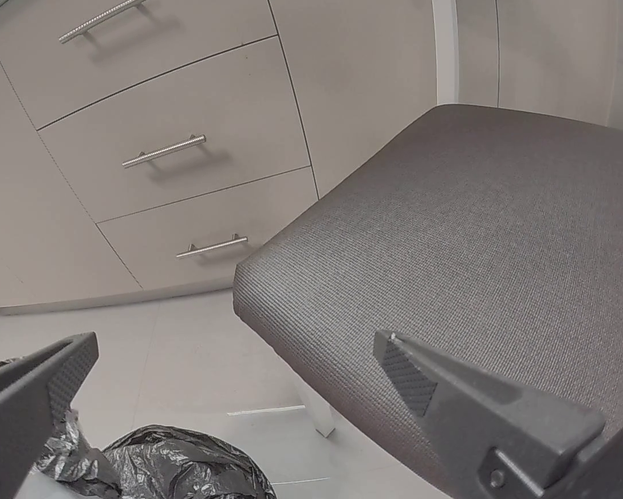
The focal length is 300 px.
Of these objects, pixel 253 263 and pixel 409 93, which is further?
pixel 409 93

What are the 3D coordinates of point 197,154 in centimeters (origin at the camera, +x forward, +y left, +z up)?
(44.5, 18.5, 15.5)

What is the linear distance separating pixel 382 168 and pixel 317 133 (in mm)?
237

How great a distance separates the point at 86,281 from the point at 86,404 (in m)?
0.311

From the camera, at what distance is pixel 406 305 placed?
0.161m

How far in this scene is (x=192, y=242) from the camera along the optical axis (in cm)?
57.5

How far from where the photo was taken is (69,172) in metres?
0.406

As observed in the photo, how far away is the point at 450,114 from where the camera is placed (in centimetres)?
32.6

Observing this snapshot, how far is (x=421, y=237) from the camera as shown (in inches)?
7.63

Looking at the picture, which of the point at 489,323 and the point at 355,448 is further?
the point at 355,448

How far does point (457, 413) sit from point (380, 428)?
74 mm

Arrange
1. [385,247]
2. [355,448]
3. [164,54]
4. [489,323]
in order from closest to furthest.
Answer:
1. [489,323]
2. [385,247]
3. [164,54]
4. [355,448]

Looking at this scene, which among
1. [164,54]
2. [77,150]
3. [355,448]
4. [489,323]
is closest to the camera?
[489,323]

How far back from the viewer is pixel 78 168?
0.406 m

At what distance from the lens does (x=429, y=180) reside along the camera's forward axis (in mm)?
238

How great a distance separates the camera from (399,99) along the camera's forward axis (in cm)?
45.3

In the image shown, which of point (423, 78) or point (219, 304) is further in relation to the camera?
point (219, 304)

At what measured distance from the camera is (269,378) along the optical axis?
602mm

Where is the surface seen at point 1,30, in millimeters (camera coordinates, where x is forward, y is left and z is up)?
(204, 459, 322)

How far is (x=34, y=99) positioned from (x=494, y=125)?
2.146 feet

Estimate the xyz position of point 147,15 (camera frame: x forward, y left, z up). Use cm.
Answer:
(27.6, 20.7, 31.4)

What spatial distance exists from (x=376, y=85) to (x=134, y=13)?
1.247 feet

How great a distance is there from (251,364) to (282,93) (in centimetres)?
53.6
